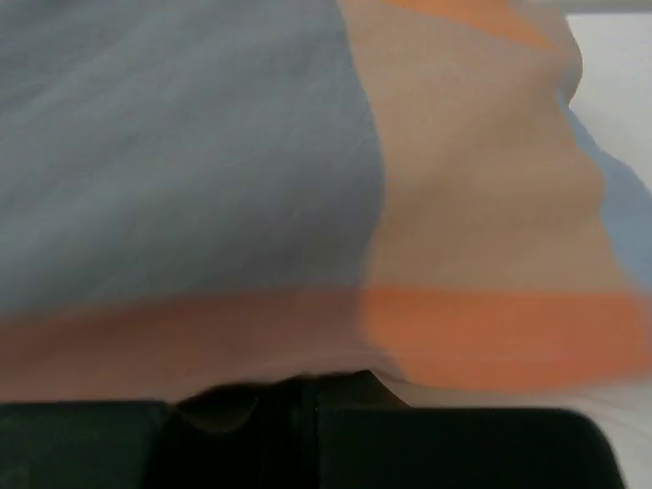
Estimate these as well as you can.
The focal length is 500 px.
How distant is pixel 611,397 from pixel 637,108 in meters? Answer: ~0.294 m
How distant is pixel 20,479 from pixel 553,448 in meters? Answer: ~0.034 m
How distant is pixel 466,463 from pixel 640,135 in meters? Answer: ~0.477 m
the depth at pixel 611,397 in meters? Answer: ~0.255 m
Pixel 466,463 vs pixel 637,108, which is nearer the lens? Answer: pixel 466,463
